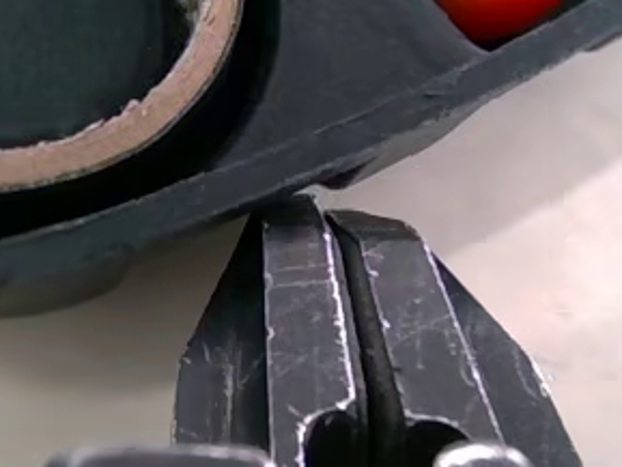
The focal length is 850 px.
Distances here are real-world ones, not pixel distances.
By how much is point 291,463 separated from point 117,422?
55mm

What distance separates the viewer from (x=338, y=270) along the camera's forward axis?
0.261 feet

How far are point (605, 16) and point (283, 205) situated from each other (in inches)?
1.92

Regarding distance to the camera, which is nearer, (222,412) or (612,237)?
(222,412)

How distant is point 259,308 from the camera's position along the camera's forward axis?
0.07m

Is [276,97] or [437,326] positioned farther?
[276,97]

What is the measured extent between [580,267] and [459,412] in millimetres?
65

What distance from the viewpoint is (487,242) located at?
0.401 feet

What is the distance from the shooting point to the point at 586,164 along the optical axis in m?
0.13

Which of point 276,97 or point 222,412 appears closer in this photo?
point 222,412

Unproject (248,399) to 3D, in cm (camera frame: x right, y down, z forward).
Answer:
(-0.5, 1.3, 6.7)

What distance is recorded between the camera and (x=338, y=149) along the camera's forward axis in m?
0.09

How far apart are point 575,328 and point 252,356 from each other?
0.212 ft

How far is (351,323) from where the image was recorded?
74 millimetres

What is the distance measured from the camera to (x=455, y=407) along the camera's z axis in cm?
6.6

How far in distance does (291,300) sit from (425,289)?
1.3cm

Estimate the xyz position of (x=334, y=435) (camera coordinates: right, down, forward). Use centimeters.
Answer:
(0.2, 1.5, 6.5)

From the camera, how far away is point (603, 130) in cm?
13.1

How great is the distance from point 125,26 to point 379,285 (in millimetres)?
52

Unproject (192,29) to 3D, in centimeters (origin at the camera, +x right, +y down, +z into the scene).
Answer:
(-1.5, -2.6, 10.5)

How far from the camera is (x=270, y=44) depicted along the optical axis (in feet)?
0.33
